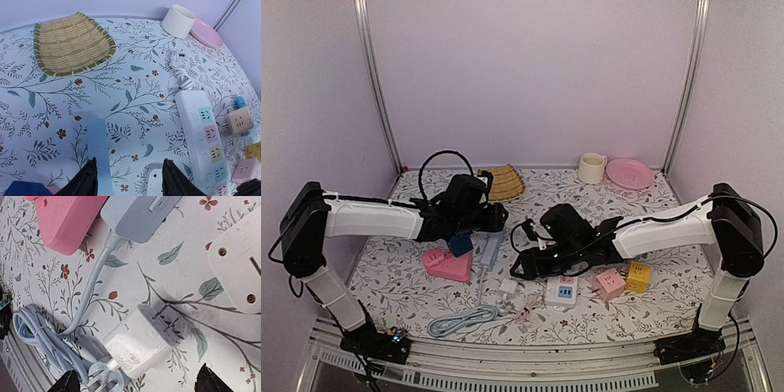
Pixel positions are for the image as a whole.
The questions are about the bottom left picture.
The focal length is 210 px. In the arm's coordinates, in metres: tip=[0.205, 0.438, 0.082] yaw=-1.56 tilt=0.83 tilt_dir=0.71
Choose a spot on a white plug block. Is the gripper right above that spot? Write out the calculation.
White plug block: pixel (144, 339)
Going straight down, the gripper lands at: (192, 350)
Error right in the image ≈ -0.023 m
Error up in the image ≈ 0.013 m
Image right, in the arm's axes = (cos(yaw), sin(yaw)) = (cos(-1.56), sin(-1.56)) = (0.011, -1.000)
Image up, in the arm's axes = (-sin(yaw), cos(yaw)) = (1.000, 0.011)
Move = error right × image right + error up × image up = -0.023 × (0.011, -1.000) + 0.013 × (1.000, 0.011) = (0.013, 0.023) m
Goal = tip + move = (0.205, 0.438) + (0.013, 0.023) = (0.218, 0.461) m
Distance to move = √(0.013² + 0.023²) = 0.026 m
Lined up (within 0.02 m)? 0.026 ≥ 0.02, so no
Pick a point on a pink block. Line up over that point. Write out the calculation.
Pink block: pixel (75, 201)
Going straight down, the gripper lands at: (192, 350)
Error right in the image ≈ -0.082 m
Error up in the image ≈ 0.130 m
Image right, in the arm's axes = (cos(yaw), sin(yaw)) = (cos(-1.56), sin(-1.56)) = (0.011, -1.000)
Image up, in the arm's axes = (-sin(yaw), cos(yaw)) = (1.000, 0.011)
Move = error right × image right + error up × image up = -0.082 × (0.011, -1.000) + 0.130 × (1.000, 0.011) = (0.129, 0.083) m
Goal = tip + move = (0.205, 0.438) + (0.129, 0.083) = (0.334, 0.521) m
Distance to move = √(0.129² + 0.083²) = 0.153 m
Lined up already (within 0.02 m)? 0.153 ≥ 0.02, so no
